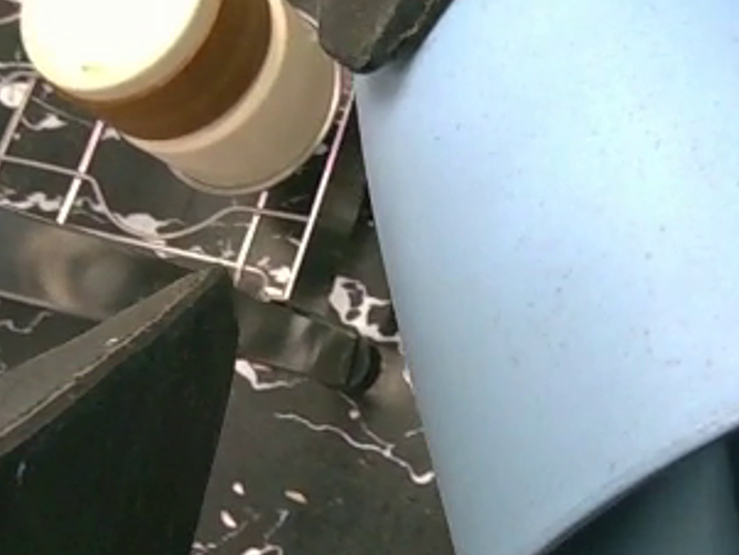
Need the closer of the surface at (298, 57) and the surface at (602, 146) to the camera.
the surface at (602, 146)
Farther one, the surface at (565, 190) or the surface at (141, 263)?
the surface at (141, 263)
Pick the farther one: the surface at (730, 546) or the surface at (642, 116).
the surface at (730, 546)
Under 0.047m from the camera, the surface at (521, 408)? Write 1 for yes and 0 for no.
0
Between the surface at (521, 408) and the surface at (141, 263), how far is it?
0.182m
